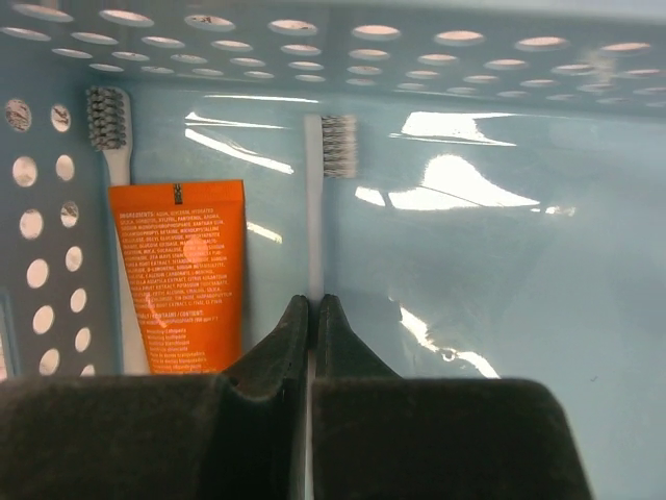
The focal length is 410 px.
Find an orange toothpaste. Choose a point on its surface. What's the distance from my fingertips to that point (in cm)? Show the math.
Where the fingertips would meet: pixel (320, 306), depth ≈ 14.9 cm
Orange toothpaste: pixel (181, 231), depth ≈ 13.8 cm
Ahead = object depth - fingertip depth = 13.8 - 14.9 = -1.1 cm
Right of the fingertips ≈ -4.7 cm
Down from the fingertips ≈ -2.7 cm
Distance = √(ahead² + right² + down²) = √((-1.1)² + (-4.7)² + (-2.7)²) = 5.5 cm
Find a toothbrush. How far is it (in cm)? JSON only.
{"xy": [109, 117], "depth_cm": 13.0}
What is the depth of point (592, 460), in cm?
17.7
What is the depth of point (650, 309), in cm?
15.9
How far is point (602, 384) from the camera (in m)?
0.167
